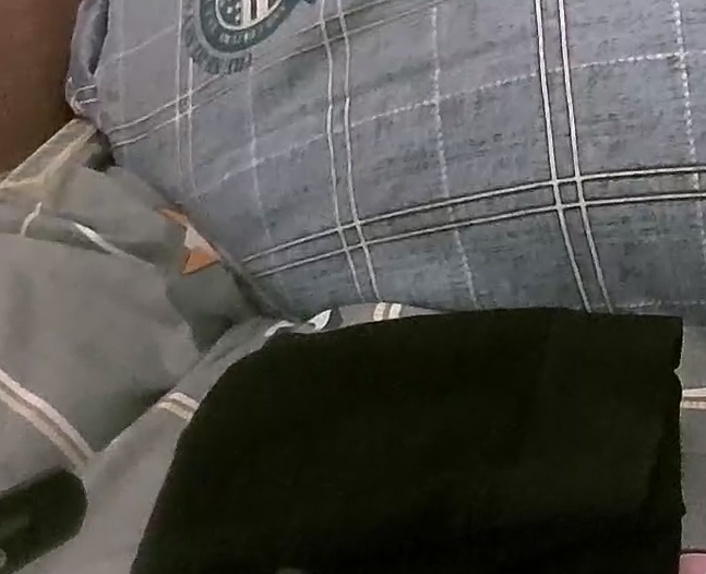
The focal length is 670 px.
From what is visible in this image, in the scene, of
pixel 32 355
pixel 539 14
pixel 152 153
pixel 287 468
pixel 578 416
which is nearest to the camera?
pixel 578 416

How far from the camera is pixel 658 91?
35.4cm

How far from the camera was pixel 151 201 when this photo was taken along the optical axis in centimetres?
56.0

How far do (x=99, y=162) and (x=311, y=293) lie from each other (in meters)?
0.267

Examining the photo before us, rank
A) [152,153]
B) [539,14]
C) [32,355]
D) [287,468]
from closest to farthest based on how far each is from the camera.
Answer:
[287,468] → [539,14] → [32,355] → [152,153]

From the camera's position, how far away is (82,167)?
58.3cm

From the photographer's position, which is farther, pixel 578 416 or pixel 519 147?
pixel 519 147

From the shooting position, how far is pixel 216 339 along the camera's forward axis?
0.533 meters

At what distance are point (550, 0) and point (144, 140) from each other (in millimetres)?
373

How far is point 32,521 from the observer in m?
0.147

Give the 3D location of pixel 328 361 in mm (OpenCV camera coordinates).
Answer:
(-11, 34, 307)

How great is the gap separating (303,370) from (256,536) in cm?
9.7

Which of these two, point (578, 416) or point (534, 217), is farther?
point (534, 217)

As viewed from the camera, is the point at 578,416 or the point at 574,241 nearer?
the point at 578,416

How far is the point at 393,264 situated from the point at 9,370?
0.286m

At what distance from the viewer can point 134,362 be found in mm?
481

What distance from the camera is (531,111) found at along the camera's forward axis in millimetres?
399

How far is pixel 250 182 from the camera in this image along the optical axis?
528 millimetres

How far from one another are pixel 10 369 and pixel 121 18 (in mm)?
350

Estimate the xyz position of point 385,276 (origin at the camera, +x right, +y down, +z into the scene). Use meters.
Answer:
(0.023, -0.007, 0.477)

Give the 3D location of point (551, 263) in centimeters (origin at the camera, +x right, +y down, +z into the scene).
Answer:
(12.5, -1.6, 41.5)

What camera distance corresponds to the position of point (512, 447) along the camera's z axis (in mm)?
220

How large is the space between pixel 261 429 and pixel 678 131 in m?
0.279
